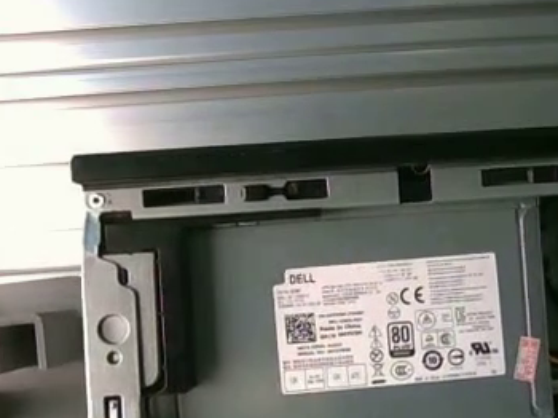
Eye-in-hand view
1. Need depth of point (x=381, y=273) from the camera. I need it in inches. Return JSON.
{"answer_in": 8.4}
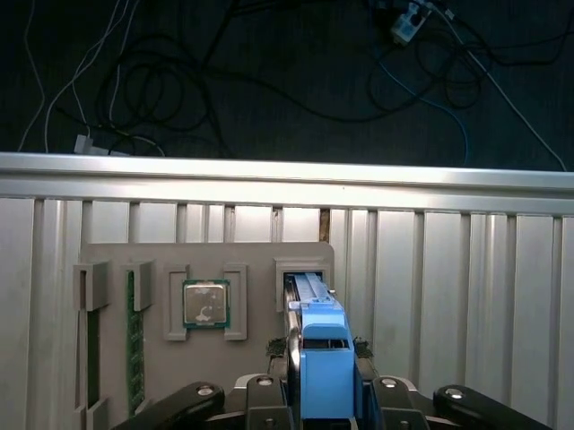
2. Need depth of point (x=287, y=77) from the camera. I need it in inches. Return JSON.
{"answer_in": 43.8}
